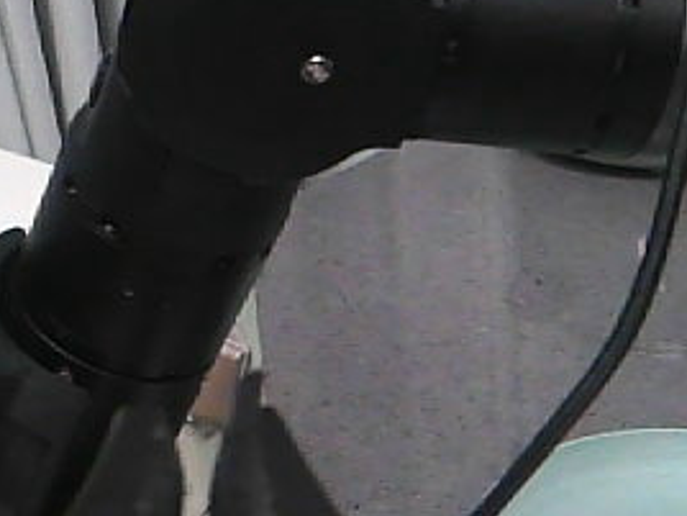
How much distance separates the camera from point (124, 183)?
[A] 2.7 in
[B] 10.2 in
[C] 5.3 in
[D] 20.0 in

[B] 10.2 in

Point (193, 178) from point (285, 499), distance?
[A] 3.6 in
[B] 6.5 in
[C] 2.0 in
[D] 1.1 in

[B] 6.5 in

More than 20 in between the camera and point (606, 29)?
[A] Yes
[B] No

[B] No

